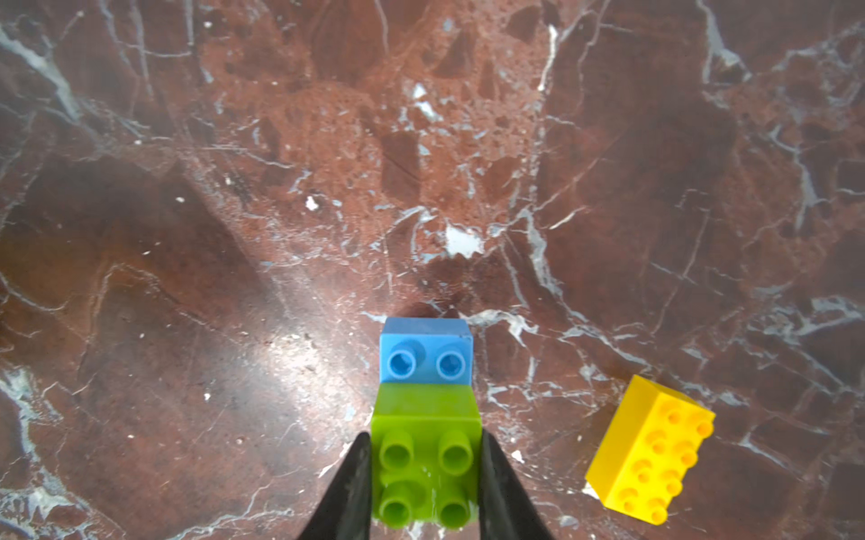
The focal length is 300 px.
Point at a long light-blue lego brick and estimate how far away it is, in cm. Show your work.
Position in the image: (428, 347)
Edge pixels: (380, 349), (472, 352)
Size in the image = √((472 − 380)² + (352 − 349)²) = 92 px
True size ≈ 3.2 cm
Distance from the camera = focal length × true size / size in the image = 300 × 3.2 / 92 = 10.4 cm
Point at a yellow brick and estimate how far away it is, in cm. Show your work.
Position in the image: (659, 428)
Edge pixels: (620, 511), (678, 392)
Size in the image = √((678 − 620)² + (511 − 392)²) = 132 px
True size ≈ 6.5 cm
Distance from the camera = focal length × true size / size in the image = 300 × 6.5 / 132 = 14.8 cm
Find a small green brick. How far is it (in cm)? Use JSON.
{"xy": [425, 417], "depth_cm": 8.7}
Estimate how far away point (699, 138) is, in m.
0.15
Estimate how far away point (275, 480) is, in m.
0.17
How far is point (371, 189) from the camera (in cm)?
15.2
